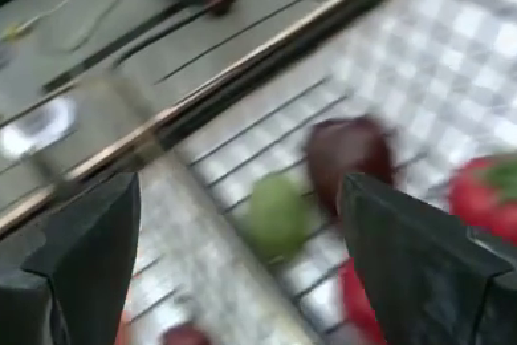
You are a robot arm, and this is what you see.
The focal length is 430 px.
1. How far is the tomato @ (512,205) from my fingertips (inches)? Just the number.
8.6
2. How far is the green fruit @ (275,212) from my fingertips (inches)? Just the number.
7.5
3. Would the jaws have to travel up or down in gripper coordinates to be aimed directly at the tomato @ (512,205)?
down
